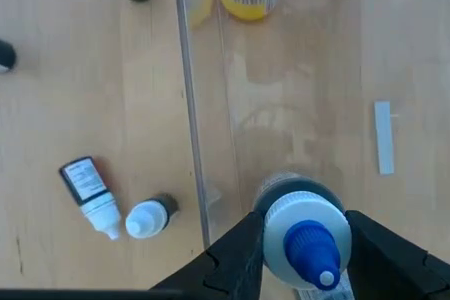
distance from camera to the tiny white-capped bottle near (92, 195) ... 17.4 centimetres.
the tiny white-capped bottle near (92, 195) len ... 4.8 centimetres.
